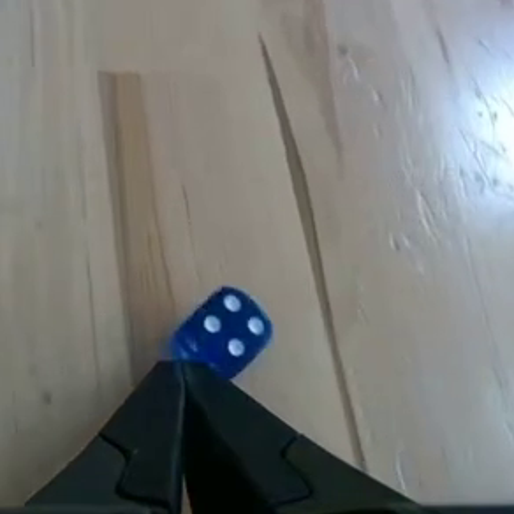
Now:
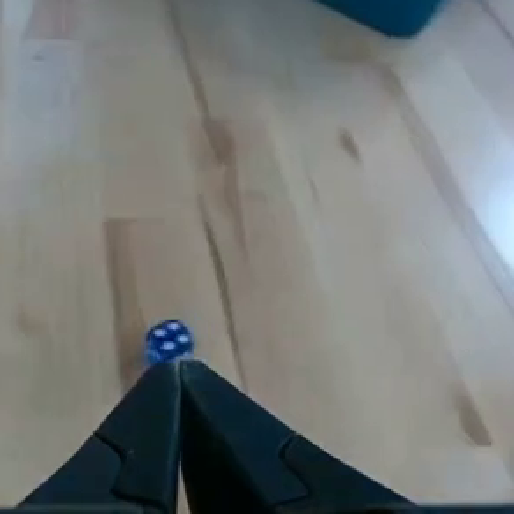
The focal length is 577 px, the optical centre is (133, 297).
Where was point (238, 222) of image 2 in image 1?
[324, 92]
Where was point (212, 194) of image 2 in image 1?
[280, 38]
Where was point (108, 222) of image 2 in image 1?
[104, 75]
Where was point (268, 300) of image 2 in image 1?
[376, 234]
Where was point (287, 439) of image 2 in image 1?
on the gripper
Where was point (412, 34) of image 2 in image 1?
out of view
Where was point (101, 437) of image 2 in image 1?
on the gripper
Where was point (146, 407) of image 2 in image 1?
on the gripper
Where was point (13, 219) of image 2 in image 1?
out of view
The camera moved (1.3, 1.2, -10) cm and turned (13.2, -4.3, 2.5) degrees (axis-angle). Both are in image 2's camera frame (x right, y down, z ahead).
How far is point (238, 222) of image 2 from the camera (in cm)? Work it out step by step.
In image 1: (324, 92)
Lens distortion: small
With the camera's turn undone = (324, 92) rotated by (-13.2, 4.3, -2.5) degrees = (355, 221)
Shift in x = 355 - 238 = 117 px
Pixels from centre = 355 - 133 = 222 px
Depth = (focal length × move right - pixels from centre × move ahead) / shift = (577 × 1.3 - 222 × (-10)) / 117 = (750.1 - (-2220)) / 117 = 2970.1 / 117 = 25.4 cm
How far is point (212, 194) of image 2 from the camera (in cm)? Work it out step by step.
In image 1: (280, 38)
Lens distortion: small
With the camera's turn undone = (280, 38) rotated by (-13.2, 4.3, -2.5) degrees = (306, 175)
Shift in x = 306 - 212 = 94 px
Pixels from centre = 306 - 133 = 173 px
Depth = (focal length × move right - pixels from centre × move ahead) / shift = (577 × 1.3 - 173 × (-10)) / 94 = (750.1 - (-1730)) / 94 = 2480.1 / 94 = 26.4 cm
